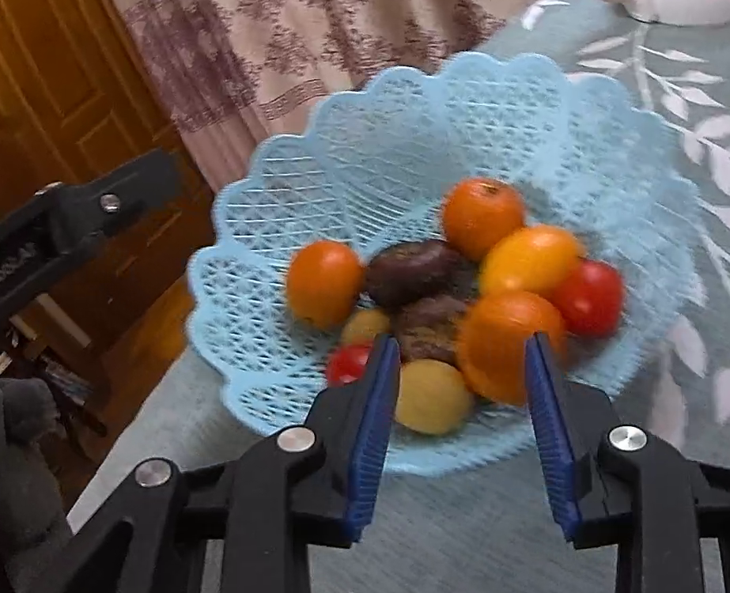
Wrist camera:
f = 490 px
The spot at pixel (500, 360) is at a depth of one hundred fifty millimetres.
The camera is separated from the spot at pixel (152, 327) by one thousand seven hundred three millimetres.
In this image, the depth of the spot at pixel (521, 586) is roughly one hundred thirty-six millimetres.
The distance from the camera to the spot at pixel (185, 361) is two hundred seventy-six millimetres.
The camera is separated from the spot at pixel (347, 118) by two hundred sixty-two millimetres.
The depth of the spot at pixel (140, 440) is two hundred fifty-six millimetres.
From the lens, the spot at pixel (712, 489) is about sixty-two millimetres away.
